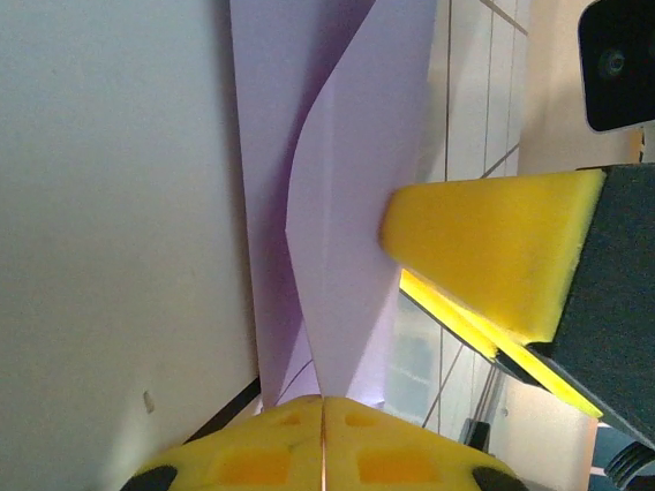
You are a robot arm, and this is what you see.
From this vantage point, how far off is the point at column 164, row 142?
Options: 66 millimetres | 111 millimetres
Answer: 66 millimetres
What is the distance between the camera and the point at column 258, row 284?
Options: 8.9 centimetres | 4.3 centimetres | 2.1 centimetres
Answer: 8.9 centimetres
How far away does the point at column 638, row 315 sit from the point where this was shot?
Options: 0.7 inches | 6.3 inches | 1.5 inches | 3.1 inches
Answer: 3.1 inches
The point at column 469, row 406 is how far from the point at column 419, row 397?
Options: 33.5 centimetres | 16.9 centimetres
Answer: 16.9 centimetres
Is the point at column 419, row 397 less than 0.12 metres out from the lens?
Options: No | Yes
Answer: No
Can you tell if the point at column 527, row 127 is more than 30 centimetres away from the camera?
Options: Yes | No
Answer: Yes
